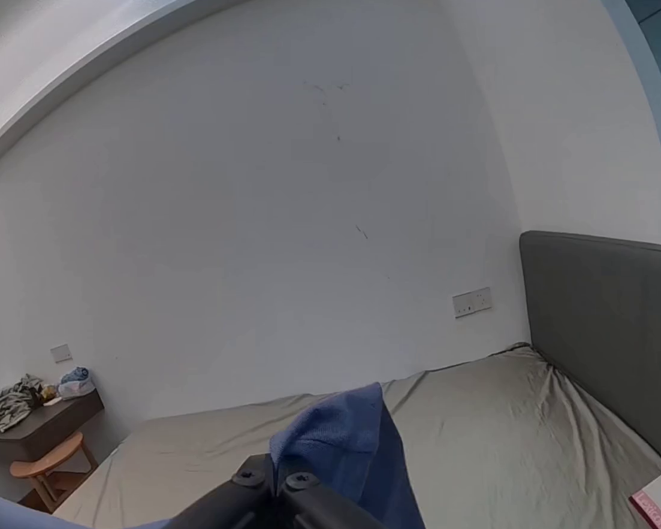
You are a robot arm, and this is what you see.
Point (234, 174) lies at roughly 4.6 feet from the camera.
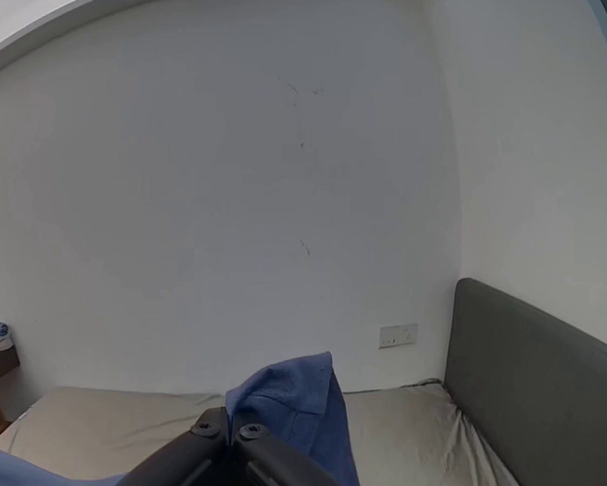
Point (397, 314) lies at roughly 4.1 feet from the camera.
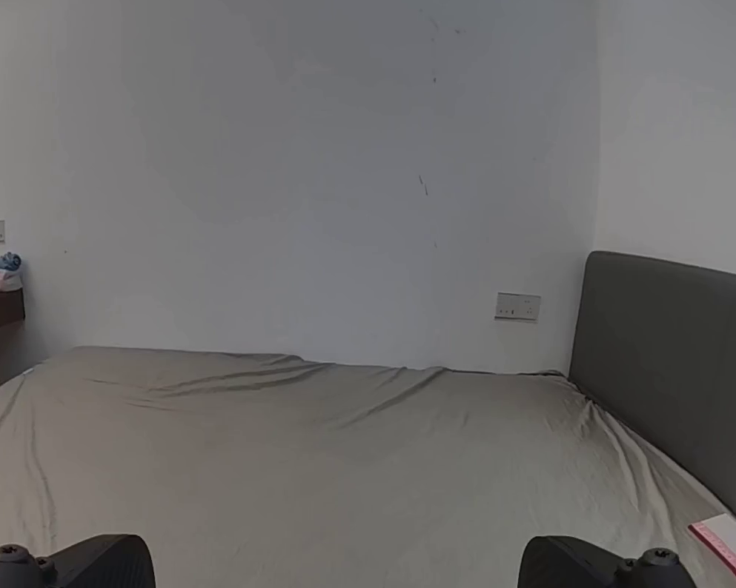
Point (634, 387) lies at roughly 3.6 feet from the camera.
